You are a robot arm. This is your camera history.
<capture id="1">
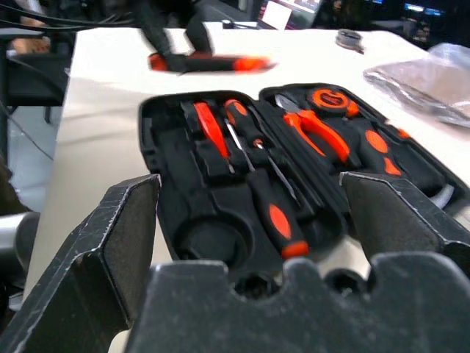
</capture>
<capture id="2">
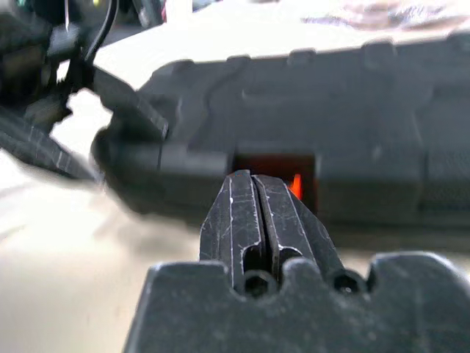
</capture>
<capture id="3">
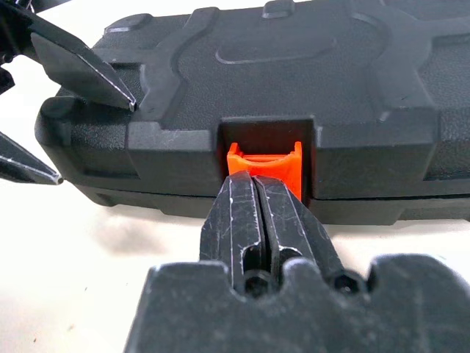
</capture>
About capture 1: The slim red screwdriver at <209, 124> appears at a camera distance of 31.1 cm.
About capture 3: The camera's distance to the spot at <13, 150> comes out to 10.2 cm.
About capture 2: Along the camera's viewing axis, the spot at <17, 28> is 14.7 cm out.
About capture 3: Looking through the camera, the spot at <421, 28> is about 12.9 cm away.
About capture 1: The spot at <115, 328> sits 6.4 cm from the camera.
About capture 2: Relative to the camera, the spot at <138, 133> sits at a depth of 16.9 cm.
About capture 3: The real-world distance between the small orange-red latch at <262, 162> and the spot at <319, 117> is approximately 2.6 cm.
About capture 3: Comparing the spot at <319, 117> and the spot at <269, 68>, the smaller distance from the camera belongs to the spot at <319, 117>.
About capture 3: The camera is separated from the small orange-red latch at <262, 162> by 10.9 cm.
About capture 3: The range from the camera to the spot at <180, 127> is 11.2 cm.
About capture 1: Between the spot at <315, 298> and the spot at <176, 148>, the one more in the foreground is the spot at <315, 298>.
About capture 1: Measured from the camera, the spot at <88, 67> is 44.4 cm away.
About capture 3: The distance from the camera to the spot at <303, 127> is 10.5 cm.
